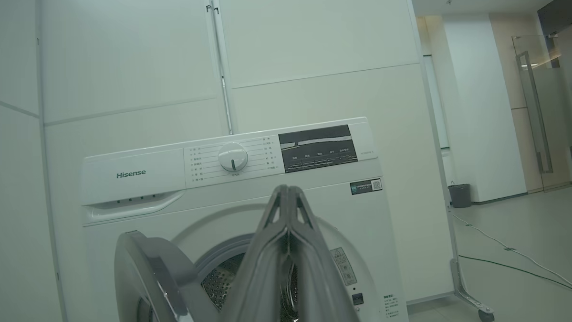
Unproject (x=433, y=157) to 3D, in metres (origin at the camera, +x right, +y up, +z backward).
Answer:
(0.715, 0.014, -1.102)

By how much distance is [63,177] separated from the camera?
3.465ft

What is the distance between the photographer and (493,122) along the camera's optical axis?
2.962 m

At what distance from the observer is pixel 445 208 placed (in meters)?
1.093

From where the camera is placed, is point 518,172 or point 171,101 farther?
point 518,172

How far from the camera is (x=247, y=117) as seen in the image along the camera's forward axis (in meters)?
1.076

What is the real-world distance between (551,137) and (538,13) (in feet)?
5.804

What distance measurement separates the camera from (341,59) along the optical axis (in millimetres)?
1101

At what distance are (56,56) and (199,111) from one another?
29.79 inches

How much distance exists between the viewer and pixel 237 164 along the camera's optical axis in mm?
449

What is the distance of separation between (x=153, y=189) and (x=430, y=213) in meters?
1.167

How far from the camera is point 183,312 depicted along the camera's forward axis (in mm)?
143

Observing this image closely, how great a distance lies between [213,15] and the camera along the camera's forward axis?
1112 mm

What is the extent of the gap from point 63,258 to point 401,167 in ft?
5.289

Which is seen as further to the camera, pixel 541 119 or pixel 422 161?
pixel 541 119

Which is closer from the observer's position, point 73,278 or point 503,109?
point 73,278

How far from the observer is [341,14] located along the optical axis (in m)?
1.112

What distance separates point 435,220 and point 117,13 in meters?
1.828

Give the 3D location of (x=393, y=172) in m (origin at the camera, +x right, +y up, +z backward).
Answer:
(0.511, -0.056, -1.090)

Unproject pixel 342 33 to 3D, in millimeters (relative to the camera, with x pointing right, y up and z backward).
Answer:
(265, 600, -1107)

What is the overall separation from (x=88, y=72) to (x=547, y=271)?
267.0 cm
